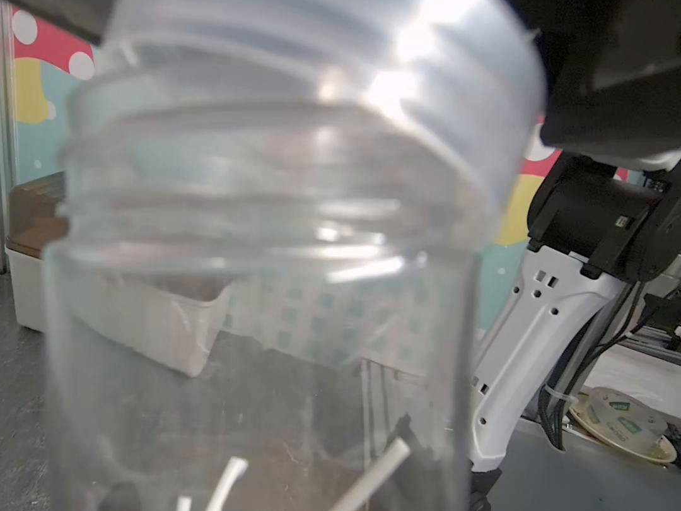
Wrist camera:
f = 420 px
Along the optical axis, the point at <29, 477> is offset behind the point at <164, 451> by 34 centimeters.
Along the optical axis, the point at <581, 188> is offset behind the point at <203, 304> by 33 centimeters.
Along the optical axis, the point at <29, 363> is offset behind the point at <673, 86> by 46 centimeters.
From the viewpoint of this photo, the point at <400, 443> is 8 centimeters away.
